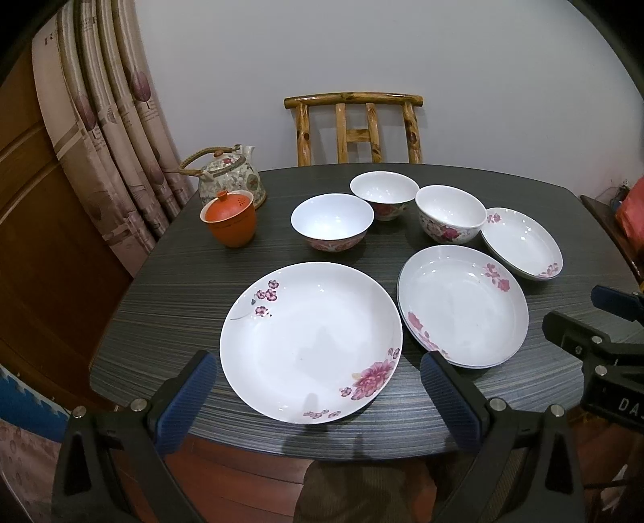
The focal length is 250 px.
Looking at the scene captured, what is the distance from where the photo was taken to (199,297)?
32.6 cm

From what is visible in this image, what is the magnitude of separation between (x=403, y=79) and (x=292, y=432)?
2.721ft

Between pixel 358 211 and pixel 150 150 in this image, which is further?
pixel 150 150

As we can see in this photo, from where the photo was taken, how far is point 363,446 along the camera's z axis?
183mm

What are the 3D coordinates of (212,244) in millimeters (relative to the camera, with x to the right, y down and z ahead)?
(-185, -58, 406)

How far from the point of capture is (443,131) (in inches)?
24.01

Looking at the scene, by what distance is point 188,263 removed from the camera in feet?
1.25

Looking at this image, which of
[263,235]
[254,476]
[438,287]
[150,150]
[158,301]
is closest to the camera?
[438,287]

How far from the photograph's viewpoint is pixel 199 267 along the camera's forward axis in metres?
0.37

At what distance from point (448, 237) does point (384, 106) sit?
54.9 cm

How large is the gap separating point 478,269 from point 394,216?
15.4 centimetres

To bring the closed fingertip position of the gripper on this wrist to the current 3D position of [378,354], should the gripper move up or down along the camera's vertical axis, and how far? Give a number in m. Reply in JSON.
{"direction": "down", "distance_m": 0.041}

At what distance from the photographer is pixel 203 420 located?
20.9 centimetres

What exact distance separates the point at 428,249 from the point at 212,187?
0.38m

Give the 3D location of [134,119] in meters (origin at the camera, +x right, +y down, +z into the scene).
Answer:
(-0.626, -0.540, 0.534)

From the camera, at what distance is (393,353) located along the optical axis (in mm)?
214

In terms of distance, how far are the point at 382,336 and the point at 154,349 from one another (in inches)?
11.46

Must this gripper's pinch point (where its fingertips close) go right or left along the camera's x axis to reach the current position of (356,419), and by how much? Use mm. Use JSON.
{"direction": "right", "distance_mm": 36}

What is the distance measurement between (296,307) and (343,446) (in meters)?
0.16

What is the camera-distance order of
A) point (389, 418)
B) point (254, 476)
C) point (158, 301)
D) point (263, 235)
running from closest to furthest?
point (389, 418) < point (158, 301) < point (263, 235) < point (254, 476)

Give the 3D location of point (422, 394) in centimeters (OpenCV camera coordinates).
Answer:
(10.3, 11.5, 20.7)

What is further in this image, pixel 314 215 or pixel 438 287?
pixel 314 215

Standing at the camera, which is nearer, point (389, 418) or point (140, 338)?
point (389, 418)

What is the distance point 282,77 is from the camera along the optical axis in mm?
556

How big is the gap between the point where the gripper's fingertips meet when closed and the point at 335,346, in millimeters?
129

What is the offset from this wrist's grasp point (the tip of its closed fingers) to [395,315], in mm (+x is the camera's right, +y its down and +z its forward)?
(78, 3, 105)

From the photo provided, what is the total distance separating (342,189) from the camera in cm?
47.6
